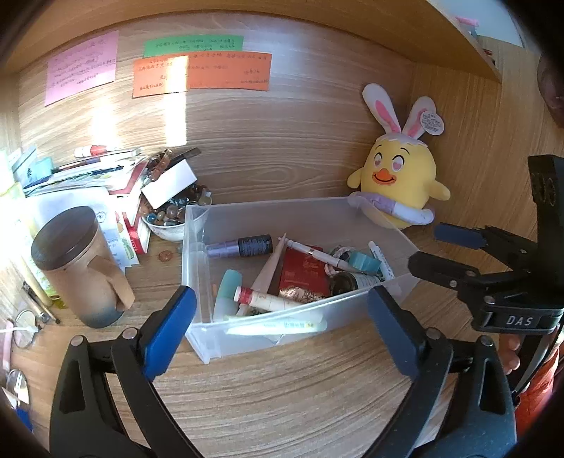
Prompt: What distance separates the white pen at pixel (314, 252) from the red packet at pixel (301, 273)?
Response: Approx. 4.2 cm.

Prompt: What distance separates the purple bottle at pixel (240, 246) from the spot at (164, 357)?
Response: Approx. 20.9 cm.

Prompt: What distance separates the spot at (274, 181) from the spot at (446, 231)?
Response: Approx. 29.7 cm.

